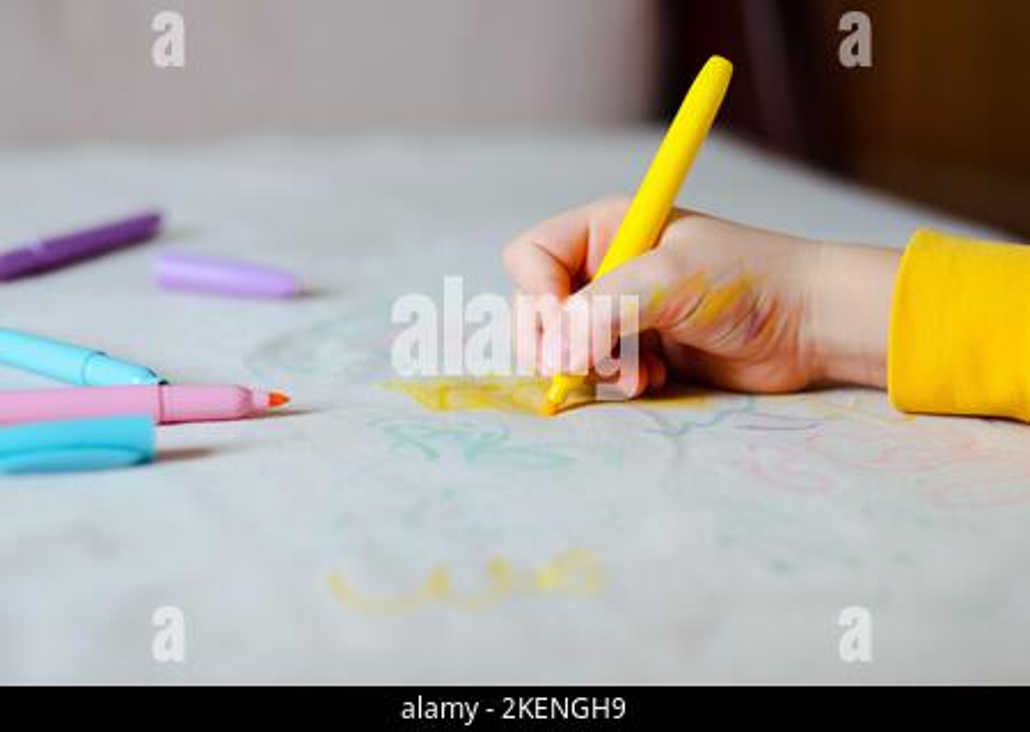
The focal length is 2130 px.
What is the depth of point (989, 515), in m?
0.592
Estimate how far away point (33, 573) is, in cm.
55.0
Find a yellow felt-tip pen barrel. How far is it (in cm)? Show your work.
Location: (660, 188)
Edge pixels: (545, 412), (724, 60)
Size in the image = √((724 - 545)² + (412 - 60)²) = 395 px
Actual size ≈ 12.5 cm
Distance = focal length × actual size / size in the image = 2130 × 12.5 / 395 = 67.4 cm
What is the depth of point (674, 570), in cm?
55.5
